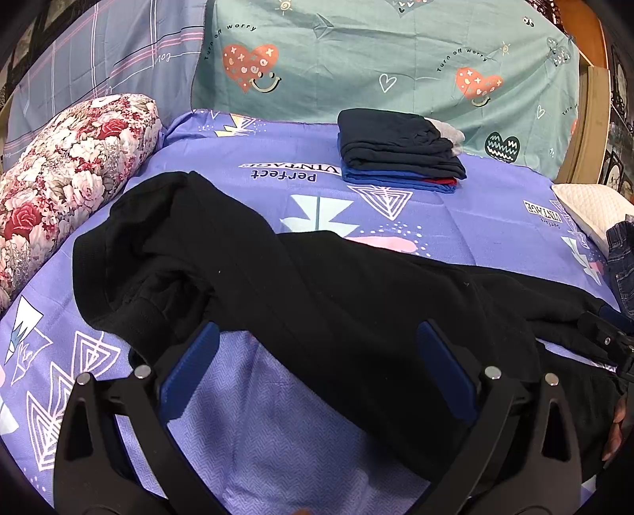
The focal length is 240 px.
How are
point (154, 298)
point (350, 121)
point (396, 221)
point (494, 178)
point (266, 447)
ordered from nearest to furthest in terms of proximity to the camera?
1. point (266, 447)
2. point (154, 298)
3. point (396, 221)
4. point (350, 121)
5. point (494, 178)

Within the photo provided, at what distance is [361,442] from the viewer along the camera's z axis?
0.12 metres

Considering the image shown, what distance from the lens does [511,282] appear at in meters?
0.20

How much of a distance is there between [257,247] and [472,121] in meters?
0.66

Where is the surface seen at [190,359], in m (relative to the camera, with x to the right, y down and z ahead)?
(-0.051, 0.043, 0.082)

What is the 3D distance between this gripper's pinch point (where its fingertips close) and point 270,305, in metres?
0.04

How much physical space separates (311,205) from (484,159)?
0.48m

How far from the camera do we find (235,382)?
0.494 feet

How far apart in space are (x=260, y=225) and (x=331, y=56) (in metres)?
0.50

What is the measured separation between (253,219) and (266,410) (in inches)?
5.59

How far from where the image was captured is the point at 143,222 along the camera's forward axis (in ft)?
0.56

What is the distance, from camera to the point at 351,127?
37.4cm

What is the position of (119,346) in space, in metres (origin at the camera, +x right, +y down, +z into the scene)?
(-0.175, 0.083, 0.151)

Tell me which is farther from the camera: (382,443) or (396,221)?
(396,221)

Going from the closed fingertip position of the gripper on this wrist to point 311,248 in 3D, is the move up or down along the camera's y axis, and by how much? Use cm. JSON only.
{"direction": "up", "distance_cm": 3.8}

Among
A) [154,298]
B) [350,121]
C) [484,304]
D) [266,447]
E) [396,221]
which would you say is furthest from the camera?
[350,121]

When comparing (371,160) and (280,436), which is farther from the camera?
(371,160)

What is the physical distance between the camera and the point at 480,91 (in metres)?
0.42

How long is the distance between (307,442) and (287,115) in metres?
0.63

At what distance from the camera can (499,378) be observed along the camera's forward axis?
60 mm

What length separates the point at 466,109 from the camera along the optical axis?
472 mm

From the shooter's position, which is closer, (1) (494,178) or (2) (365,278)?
(2) (365,278)

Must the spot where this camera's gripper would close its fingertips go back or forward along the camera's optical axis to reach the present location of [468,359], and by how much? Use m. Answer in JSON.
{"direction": "back", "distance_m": 0.054}

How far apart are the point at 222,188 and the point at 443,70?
0.58 meters

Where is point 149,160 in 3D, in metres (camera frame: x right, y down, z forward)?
(-0.395, -0.218, 0.445)

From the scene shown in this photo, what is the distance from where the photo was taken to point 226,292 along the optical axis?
158 mm

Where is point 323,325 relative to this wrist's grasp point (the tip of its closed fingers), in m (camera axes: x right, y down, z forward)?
(0.004, 0.011, 0.021)
